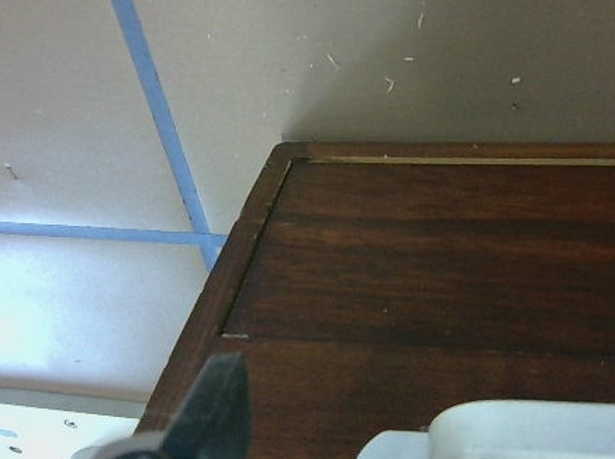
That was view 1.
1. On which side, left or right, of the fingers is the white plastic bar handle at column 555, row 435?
right
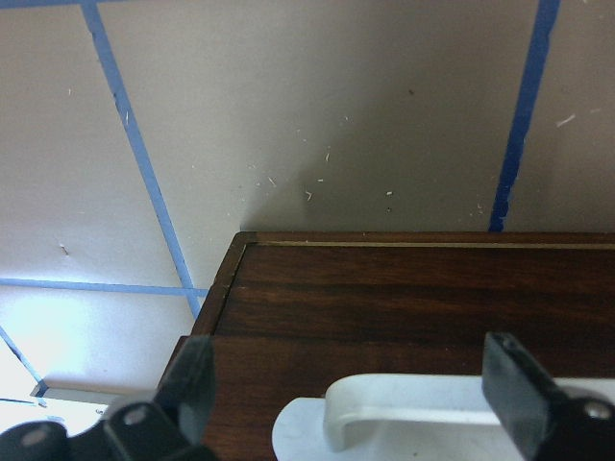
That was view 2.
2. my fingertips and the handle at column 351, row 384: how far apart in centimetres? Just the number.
2.8
